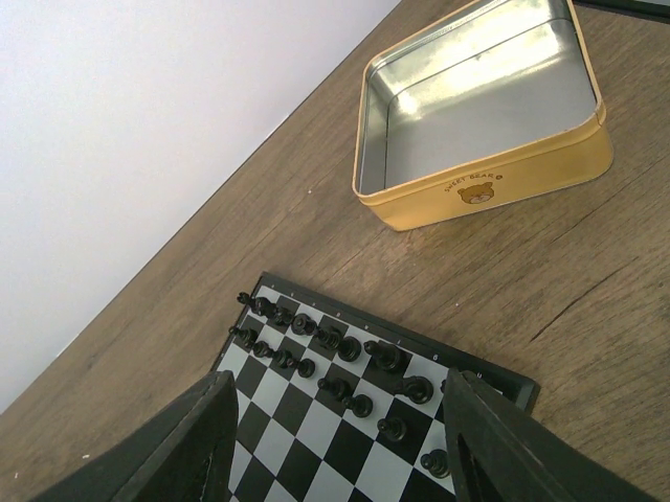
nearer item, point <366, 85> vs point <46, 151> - Point <366, 85>.
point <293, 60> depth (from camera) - 0.58 m.
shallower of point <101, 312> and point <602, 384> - Point <602, 384>.
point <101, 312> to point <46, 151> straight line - 0.30 m.
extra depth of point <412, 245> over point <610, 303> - 0.11 m.
